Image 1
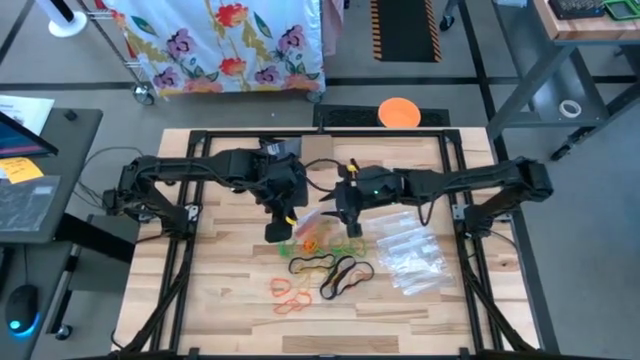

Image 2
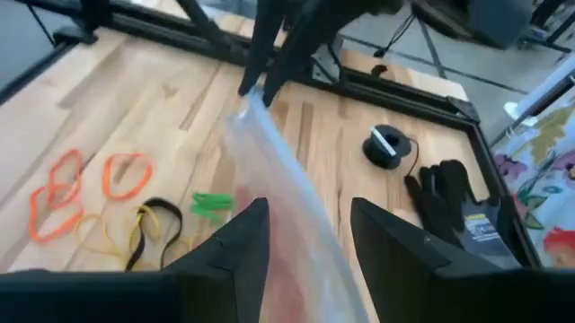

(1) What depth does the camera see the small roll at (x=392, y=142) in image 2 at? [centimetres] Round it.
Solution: 47
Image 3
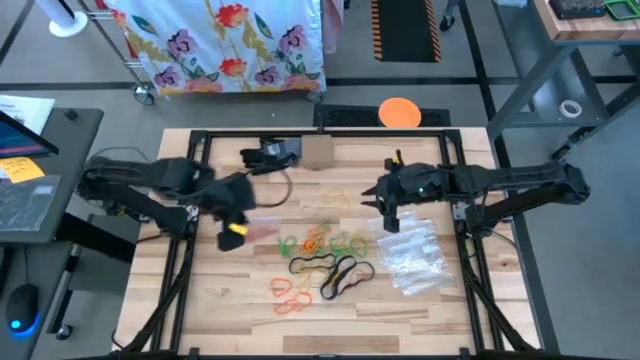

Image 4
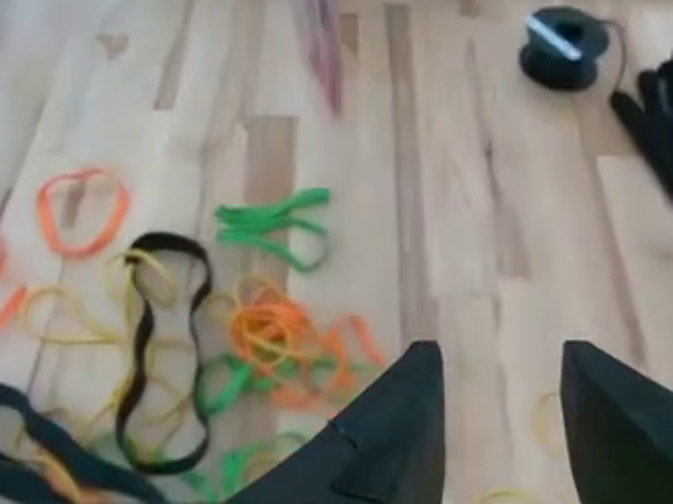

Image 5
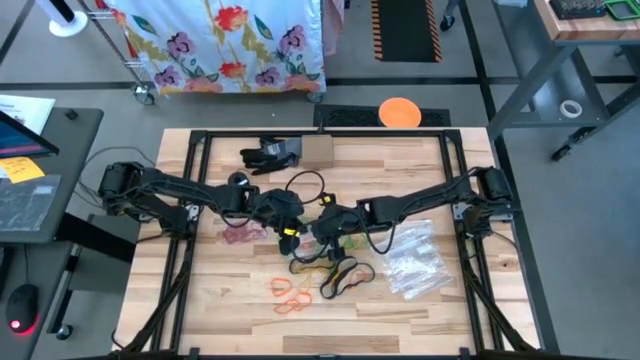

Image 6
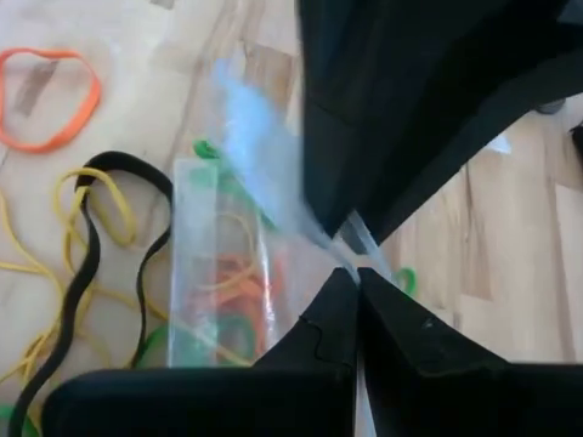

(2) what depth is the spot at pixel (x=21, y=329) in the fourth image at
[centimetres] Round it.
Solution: 40
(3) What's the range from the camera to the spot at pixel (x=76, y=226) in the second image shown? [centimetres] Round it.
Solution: 30
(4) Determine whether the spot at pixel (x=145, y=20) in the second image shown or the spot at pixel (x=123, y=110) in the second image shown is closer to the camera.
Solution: spot at pixel (x=123, y=110) in the second image shown
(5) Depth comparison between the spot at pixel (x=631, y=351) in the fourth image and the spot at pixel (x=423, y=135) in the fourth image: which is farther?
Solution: spot at pixel (x=423, y=135) in the fourth image
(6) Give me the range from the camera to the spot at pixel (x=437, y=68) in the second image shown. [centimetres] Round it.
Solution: 269
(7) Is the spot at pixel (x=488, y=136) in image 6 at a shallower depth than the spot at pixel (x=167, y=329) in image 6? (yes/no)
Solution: Yes.
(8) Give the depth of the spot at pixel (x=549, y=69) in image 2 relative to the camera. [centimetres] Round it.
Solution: 330
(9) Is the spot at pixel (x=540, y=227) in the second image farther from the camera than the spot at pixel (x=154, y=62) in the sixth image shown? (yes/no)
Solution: Yes.
